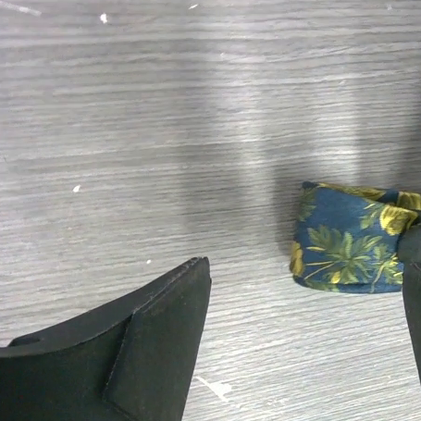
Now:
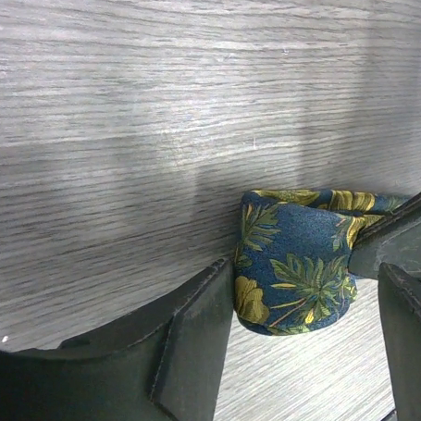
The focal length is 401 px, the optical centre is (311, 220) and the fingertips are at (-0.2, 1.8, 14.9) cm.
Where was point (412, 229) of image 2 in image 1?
out of view
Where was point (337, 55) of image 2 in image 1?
[393, 80]
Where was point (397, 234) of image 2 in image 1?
out of view
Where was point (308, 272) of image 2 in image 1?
[336, 241]
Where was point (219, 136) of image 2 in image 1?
[288, 144]
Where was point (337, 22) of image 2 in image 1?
[391, 54]
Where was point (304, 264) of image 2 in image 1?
[333, 234]
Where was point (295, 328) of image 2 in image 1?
[325, 284]
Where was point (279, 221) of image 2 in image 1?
[316, 200]
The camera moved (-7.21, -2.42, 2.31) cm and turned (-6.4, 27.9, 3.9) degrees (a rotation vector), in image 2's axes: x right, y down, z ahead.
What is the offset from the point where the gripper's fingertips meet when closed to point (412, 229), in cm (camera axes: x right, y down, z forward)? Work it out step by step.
In image 1: out of view, so can't triangulate
Depth by eye ≈ 15.9 cm
Right of the camera = (x - centre x) × depth / focal length = (412 - 311) × 15.9 / 401 = 4.0 cm
Down from the camera = (y - centre y) × depth / focal length = (229 - 220) × 15.9 / 401 = 0.4 cm
Offset = (right, down, depth) - fingertips = (4.0, 0.4, 15.9) - (-0.2, 1.8, 14.9) = (4.2, -1.4, 1.0) cm
Would the fingertips close on that exact spot? no
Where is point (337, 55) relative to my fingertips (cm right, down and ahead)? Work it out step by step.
In image 1: (393, 80)
Lens distortion: small
Corrected for the turn = (393, 80) rotated by (6.4, -27.9, -3.9) degrees = (180, 23)
Shift in x = 180 - 337 = -157 px
Pixels from centre = 180 - 311 = -131 px
Depth = (focal length × move right - pixels from centre × move ahead) / shift = (401 × (-7.21) - (-131) × 2.31) / (-157) = (-2891.21 - (-302.61)) / (-157) = -2588.6 / (-157) = 16.5 cm
Right of the camera = (x - centre x) × depth / focal length = (337 - 311) × 16.5 / 401 = 1.1 cm
Down from the camera = (y - centre y) × depth / focal length = (55 - 220) × 16.5 / 401 = -6.8 cm
Offset = (right, down, depth) - fingertips = (1.1, -6.8, 16.5) - (-0.2, 1.8, 14.9) = (1.3, -8.6, 1.6) cm
Would the fingertips close on that exact spot? no
